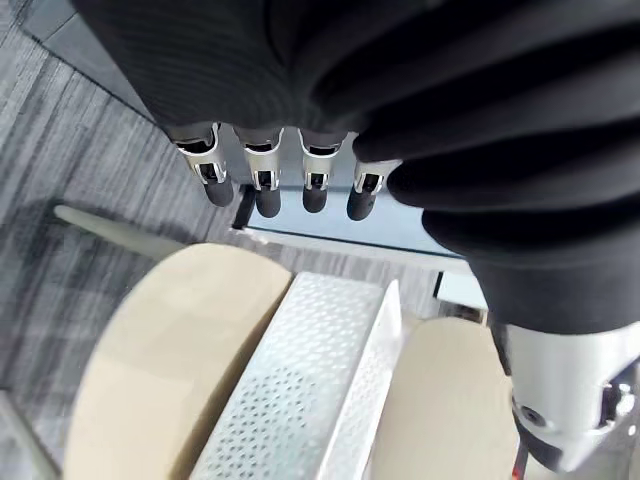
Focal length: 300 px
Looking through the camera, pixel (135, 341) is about 0.284 metres away.
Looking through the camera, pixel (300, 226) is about 0.817 metres away.
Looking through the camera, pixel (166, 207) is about 0.722 metres away.
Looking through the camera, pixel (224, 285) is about 0.353 metres away.
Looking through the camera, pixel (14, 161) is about 0.506 metres away.
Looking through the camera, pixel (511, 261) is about 0.065 metres away.
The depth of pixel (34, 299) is 0.556 metres.
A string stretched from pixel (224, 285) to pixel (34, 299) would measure 0.470 metres.
